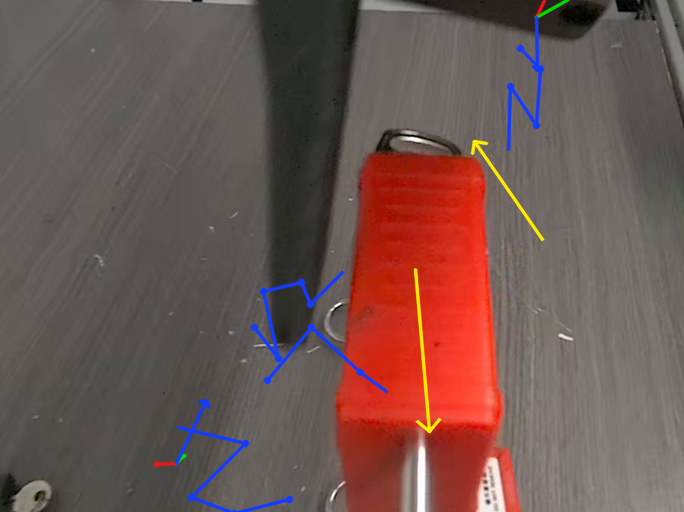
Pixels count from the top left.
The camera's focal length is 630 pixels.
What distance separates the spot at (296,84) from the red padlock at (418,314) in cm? 3.2 centimetres
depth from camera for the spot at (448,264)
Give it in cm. 8.7 centimetres
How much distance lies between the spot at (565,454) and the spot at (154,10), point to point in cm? 56.5 centimetres
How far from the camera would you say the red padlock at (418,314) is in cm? 8.2 centimetres
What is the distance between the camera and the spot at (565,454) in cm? 30.4 centimetres
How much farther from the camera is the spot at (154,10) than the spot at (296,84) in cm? 57.7 centimetres
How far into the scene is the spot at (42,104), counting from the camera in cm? 56.0 centimetres
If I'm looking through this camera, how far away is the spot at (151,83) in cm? 56.9 centimetres
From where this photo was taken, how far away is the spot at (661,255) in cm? 38.1 centimetres
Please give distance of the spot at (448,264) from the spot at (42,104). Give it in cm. 55.6 centimetres
